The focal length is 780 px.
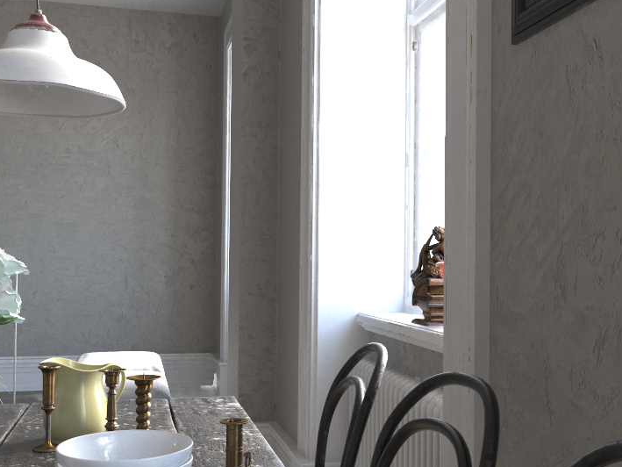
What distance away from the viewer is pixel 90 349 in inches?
265

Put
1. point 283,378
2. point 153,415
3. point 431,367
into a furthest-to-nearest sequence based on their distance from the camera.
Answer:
point 283,378 → point 431,367 → point 153,415

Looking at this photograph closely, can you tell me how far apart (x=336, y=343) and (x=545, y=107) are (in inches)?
74.1

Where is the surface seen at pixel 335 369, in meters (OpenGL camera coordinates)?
(0.10, -0.55, -3.12)

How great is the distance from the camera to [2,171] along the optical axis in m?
6.61

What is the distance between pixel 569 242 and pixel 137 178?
589cm

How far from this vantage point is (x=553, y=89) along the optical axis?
138cm

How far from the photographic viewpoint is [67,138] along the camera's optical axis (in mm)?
6733

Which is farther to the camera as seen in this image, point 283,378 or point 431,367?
point 283,378

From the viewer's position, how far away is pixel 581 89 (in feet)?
4.22

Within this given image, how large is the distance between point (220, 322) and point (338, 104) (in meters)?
3.48

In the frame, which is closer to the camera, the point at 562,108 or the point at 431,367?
the point at 562,108

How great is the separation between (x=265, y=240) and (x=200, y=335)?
3.14 metres

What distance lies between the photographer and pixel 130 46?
6.87 m

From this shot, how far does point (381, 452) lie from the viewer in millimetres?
1497

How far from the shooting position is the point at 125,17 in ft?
22.6

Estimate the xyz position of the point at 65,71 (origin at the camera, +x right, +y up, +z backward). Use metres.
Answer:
(-0.50, 0.33, -1.60)

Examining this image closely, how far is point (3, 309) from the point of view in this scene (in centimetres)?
149

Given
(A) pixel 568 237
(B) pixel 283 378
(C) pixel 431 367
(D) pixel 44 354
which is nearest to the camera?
(A) pixel 568 237

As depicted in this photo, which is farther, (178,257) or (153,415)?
(178,257)

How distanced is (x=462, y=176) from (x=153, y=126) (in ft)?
18.2

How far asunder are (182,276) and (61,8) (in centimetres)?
252

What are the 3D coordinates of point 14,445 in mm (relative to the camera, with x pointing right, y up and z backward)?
(-608, -435, -1608)
